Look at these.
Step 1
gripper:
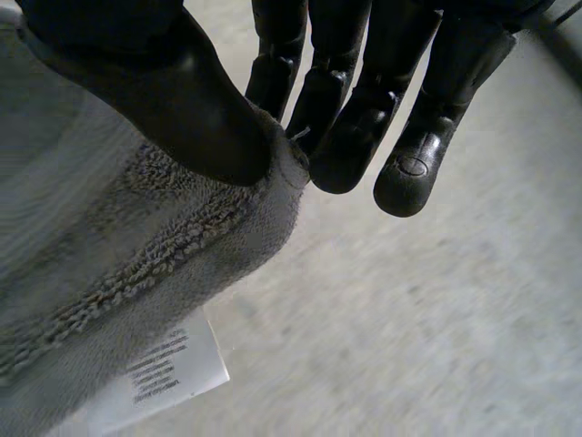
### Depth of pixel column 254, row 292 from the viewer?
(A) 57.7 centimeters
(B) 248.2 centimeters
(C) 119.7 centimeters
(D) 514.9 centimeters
A

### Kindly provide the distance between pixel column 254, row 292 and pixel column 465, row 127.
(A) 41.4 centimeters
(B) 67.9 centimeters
B

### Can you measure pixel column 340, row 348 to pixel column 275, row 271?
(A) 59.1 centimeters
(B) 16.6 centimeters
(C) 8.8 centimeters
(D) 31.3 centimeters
B

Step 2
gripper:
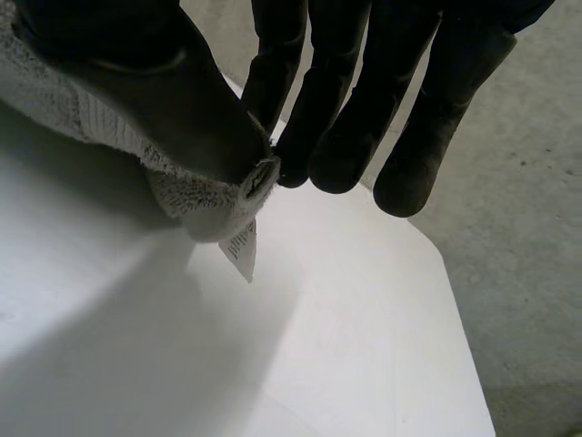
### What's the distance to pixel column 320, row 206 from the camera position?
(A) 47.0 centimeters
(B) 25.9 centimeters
A

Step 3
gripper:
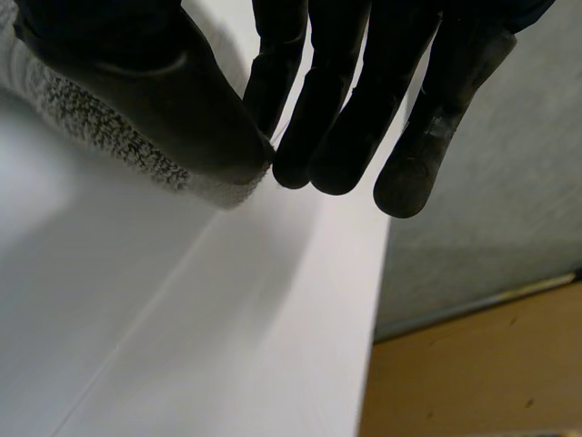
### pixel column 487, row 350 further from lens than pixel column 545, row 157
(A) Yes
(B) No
A

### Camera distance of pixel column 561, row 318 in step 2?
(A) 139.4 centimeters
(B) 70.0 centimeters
B

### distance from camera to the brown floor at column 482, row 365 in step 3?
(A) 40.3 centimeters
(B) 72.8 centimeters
B

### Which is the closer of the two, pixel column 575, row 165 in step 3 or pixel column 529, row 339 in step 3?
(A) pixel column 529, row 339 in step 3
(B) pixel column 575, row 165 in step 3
B

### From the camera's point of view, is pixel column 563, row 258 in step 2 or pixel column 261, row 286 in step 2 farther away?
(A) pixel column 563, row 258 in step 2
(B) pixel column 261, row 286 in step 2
A

